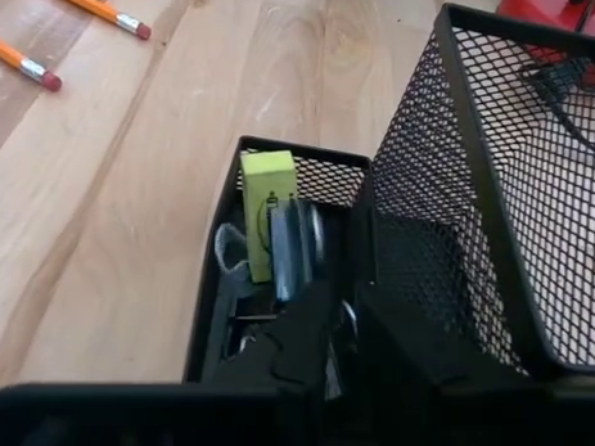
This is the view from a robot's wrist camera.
point (95,160)/point (287,197) farther from lens - Point (95,160).
measured distance point (109,266) to point (183,329) - 3.8cm.
range to point (183,329) - 15.0cm.
point (224,338) camera range - 13.4cm.
